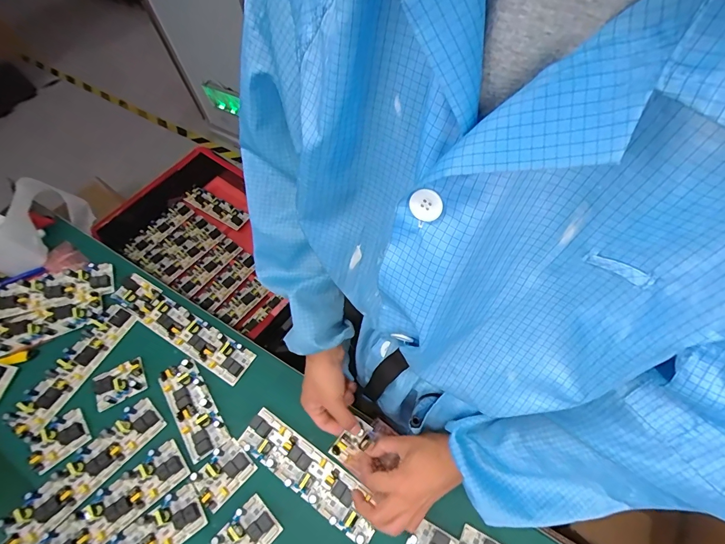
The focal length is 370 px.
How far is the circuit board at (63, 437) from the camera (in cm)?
59.1
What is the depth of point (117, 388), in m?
0.621
